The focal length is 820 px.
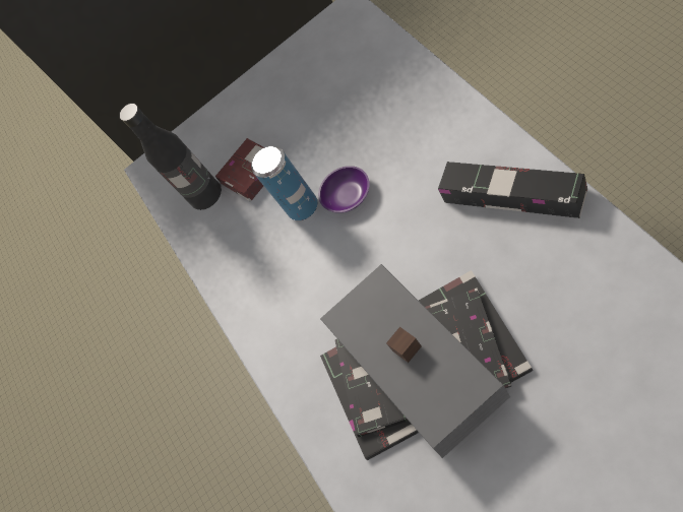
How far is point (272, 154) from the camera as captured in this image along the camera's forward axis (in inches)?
46.19

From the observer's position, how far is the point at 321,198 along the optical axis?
4.115 feet

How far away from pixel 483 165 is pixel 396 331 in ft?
0.938

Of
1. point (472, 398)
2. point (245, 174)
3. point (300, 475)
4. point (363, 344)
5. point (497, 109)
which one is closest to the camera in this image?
point (472, 398)

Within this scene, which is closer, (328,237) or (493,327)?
(493,327)

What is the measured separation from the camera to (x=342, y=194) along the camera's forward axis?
1261 mm

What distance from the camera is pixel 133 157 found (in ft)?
5.764

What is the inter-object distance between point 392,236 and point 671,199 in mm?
1074

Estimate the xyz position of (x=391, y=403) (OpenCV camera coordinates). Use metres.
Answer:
(0.064, 0.189, 1.054)

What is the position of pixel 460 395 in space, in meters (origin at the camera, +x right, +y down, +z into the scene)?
(0.142, 0.166, 0.981)

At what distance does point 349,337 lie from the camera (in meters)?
1.072

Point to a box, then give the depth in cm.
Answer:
(432, 376), 100.6 cm

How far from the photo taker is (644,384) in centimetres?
97.4

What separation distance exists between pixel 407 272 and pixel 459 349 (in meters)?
0.183

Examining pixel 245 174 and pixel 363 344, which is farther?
pixel 245 174

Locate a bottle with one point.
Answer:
[173,160]

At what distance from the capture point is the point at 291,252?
1249mm

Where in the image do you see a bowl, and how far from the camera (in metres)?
[344, 189], 1.264 metres

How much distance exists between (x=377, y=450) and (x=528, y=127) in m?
1.412

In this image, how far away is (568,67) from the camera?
2.283m
